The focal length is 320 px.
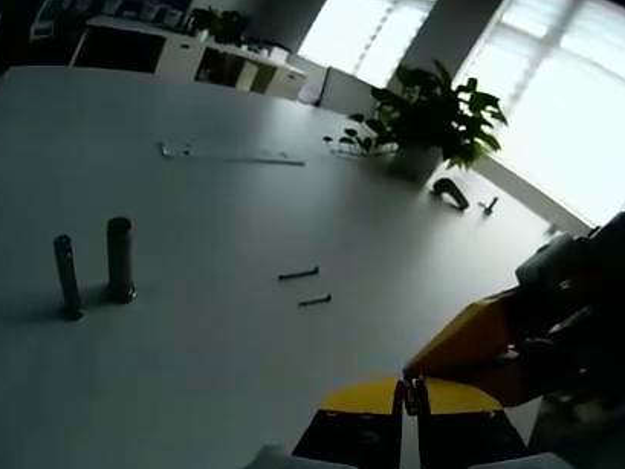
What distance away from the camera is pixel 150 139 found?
0.477 metres

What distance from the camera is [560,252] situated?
0.107 metres

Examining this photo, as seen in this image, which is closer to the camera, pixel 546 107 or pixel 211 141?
pixel 211 141

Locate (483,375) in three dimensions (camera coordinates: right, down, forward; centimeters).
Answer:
(6.5, 5.7, 10.6)

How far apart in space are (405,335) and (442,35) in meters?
3.009

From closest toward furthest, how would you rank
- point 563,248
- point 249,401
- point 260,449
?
point 563,248 < point 260,449 < point 249,401

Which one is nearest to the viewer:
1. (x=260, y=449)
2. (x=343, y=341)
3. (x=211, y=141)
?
(x=260, y=449)

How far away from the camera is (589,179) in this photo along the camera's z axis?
170.0 cm

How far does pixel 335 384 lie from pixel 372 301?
130 mm

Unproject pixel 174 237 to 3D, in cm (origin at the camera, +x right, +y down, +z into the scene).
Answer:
(-14.6, 0.3, 31.8)

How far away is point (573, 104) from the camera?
67.55 inches

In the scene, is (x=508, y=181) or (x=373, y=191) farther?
(x=508, y=181)

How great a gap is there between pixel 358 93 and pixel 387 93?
1000 mm

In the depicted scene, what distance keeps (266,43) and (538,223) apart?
3.460m

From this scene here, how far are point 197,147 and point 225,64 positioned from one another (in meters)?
3.766

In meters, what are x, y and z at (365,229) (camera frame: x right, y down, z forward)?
(0.084, -0.007, 0.503)

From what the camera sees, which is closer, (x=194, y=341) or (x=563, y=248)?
(x=563, y=248)

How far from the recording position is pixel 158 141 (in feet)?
1.582

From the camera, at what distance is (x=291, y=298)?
1.017ft

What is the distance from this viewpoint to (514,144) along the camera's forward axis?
2114mm

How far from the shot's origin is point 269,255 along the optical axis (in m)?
0.356

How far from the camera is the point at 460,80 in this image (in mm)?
2369
